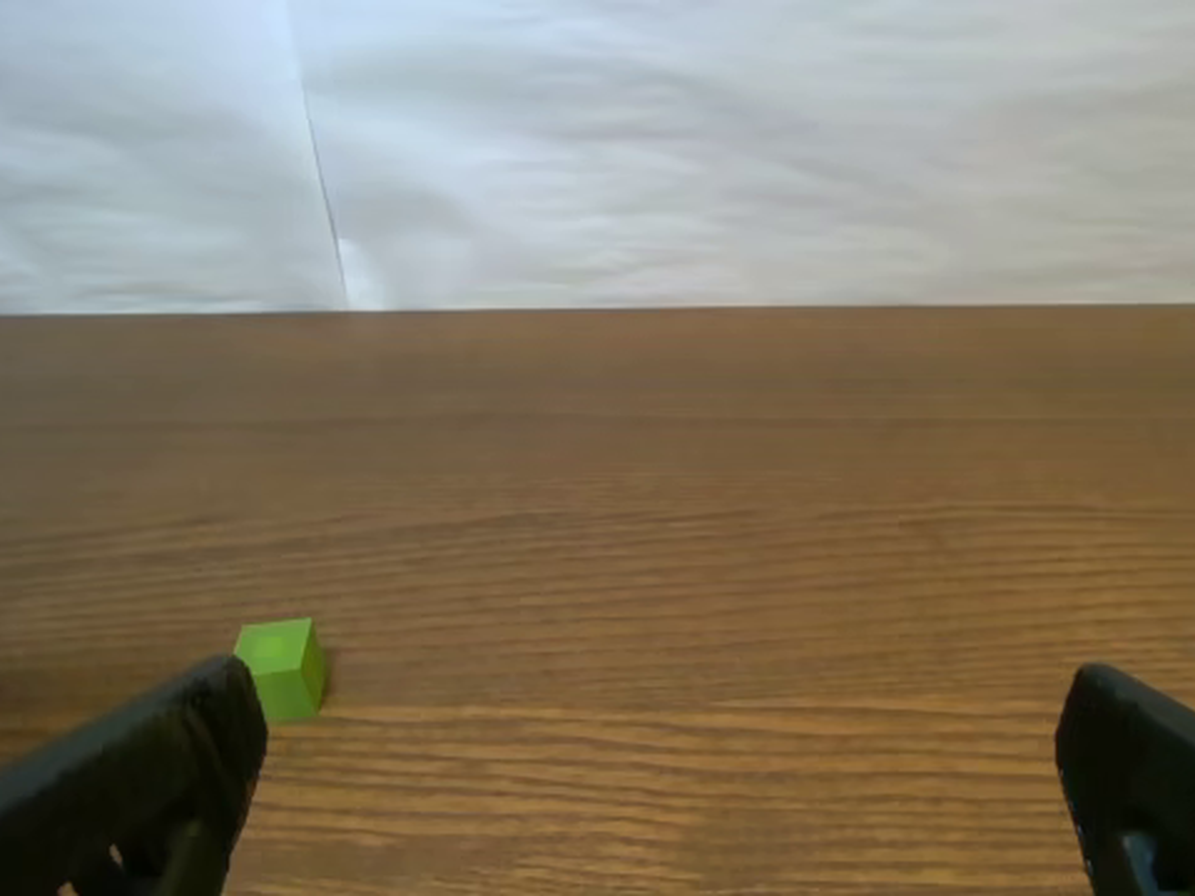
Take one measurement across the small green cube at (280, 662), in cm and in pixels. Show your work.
True size ≈ 3.5 cm
Endpoints: (274, 623), (289, 716)
Size in pixels = √((289 − 274)² + (716 − 623)²) = 94 px
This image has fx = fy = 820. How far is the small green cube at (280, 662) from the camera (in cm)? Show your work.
Depth = focal length × true size / size in pixels = 820 × 3.5 / 94 = 30.5 cm
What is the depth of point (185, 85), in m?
0.539
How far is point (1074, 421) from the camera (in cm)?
48.5
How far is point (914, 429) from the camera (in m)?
0.477
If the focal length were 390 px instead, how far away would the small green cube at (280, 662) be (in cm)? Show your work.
Depth = focal length × true size / size in pixels = 390 × 3.5 / 94 = 14.5 cm
